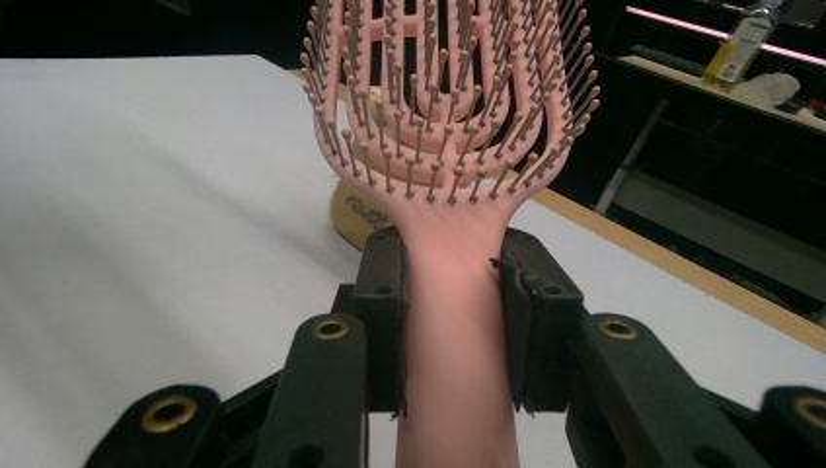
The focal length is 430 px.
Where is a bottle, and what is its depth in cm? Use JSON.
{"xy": [758, 20], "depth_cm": 95.0}
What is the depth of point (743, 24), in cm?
97.1
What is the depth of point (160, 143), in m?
0.334
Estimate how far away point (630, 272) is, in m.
0.352
